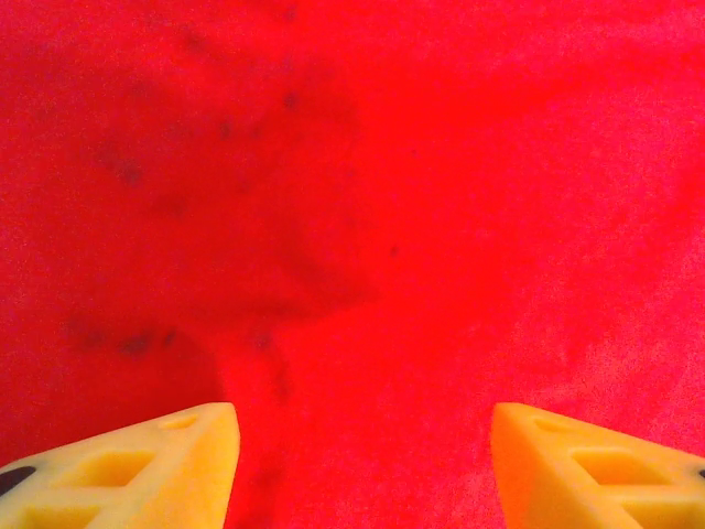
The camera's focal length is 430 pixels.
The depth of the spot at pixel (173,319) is 9 cm.
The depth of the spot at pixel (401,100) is 11 cm.
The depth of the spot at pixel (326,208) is 11 cm.
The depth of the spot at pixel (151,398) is 9 cm.
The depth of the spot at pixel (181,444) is 7 cm.
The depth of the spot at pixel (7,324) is 8 cm.
